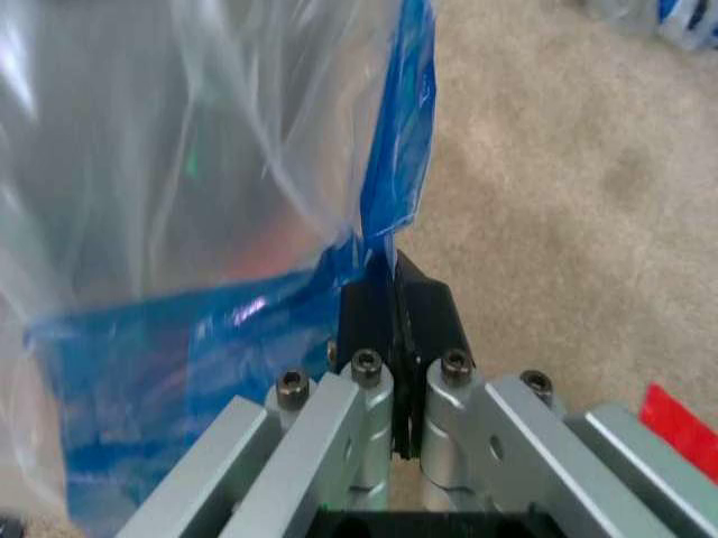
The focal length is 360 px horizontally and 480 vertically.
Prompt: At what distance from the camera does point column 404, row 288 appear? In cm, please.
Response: 11.9 cm

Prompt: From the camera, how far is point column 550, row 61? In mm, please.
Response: 623 mm

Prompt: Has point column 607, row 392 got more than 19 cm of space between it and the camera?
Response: Yes

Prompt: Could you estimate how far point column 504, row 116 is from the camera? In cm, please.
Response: 56.9 cm

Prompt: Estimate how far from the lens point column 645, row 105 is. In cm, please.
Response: 59.7 cm

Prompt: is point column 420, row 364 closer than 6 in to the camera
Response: Yes

